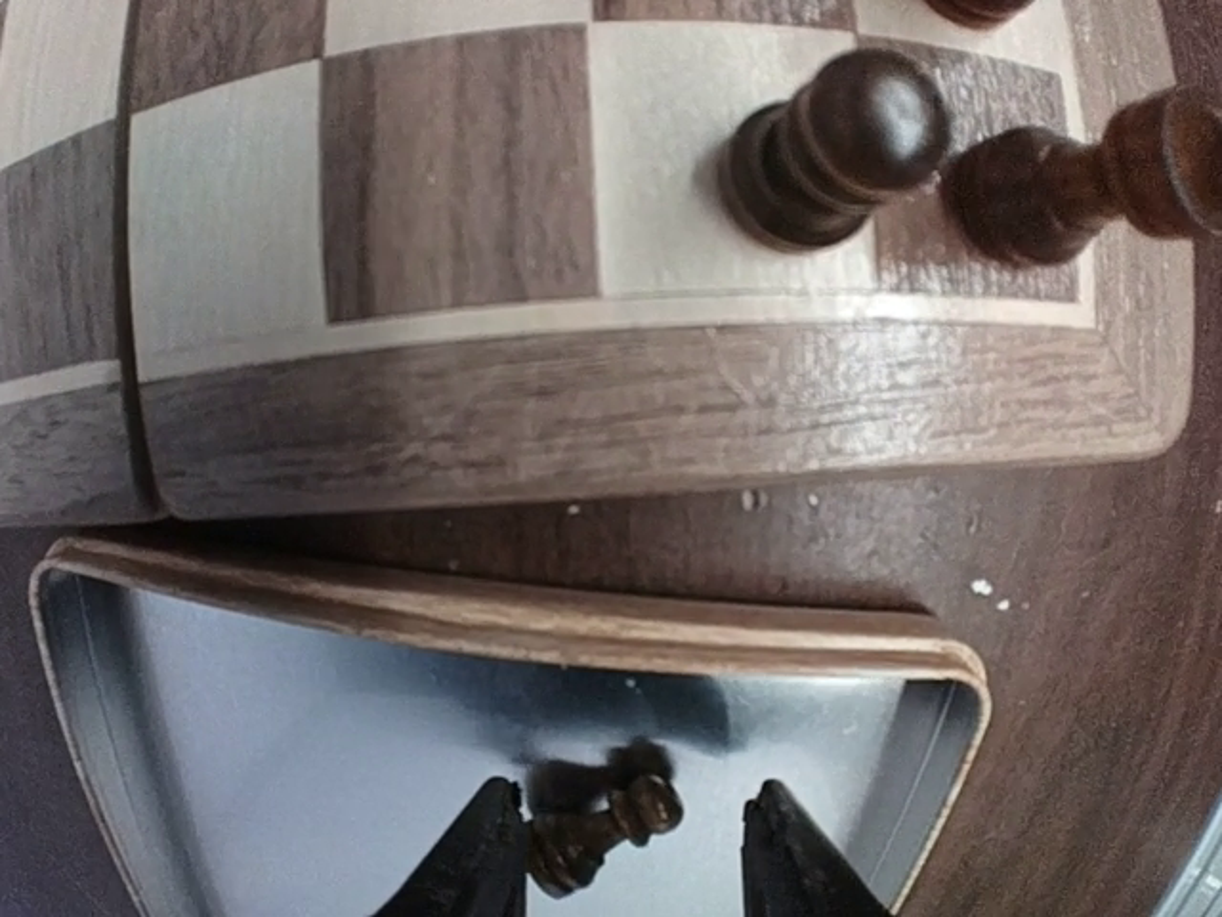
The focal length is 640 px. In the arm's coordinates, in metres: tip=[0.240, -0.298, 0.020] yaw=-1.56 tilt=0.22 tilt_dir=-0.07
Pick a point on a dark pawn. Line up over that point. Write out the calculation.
Dark pawn: pixel (860, 138)
Spot straight below the gripper: (634, 801)
Error right in the image ~ 0.014 m
Error up in the image ~ 0.086 m
Image right, in the arm's axes = (cos(yaw), sin(yaw)) = (cos(-1.56), sin(-1.56)) = (0.011, -1.000)
Image up, in the arm's axes = (-sin(yaw), cos(yaw)) = (1.000, 0.011)
Move = error right * image right + error up * image up = 0.014 * (0.011, -1.000) + 0.086 * (1.000, 0.011) = (0.086, -0.013) m
New position = tip + move = (0.240, -0.298) + (0.086, -0.013) = (0.326, -0.311) m
Distance to move = sqrt(0.086**2 + (-0.013)**2) = 0.087 m
Lined up to begin with (within 0.02 m)? 0.087 >= 0.02, so no
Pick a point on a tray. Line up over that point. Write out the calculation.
Tray: pixel (277, 753)
Spot straight below the gripper: (634, 801)
Error right in the image ~ -0.067 m
Error up in the image ~ -0.001 m
Image right, in the arm's axes = (cos(yaw), sin(yaw)) = (cos(-1.56), sin(-1.56)) = (0.011, -1.000)
Image up, in the arm's axes = (-sin(yaw), cos(yaw)) = (1.000, 0.011)
Move = error right * image right + error up * image up = -0.067 * (0.011, -1.000) + (-0.001) * (1.000, 0.011) = (-0.002, 0.067) m
New position = tip + move = (0.240, -0.298) + (-0.002, 0.067) = (0.238, -0.231) m
Distance to move = sqrt((-0.002)**2 + 0.067**2) = 0.067 m
Lined up to begin with (within 0.02 m)? 0.067 >= 0.02, so no
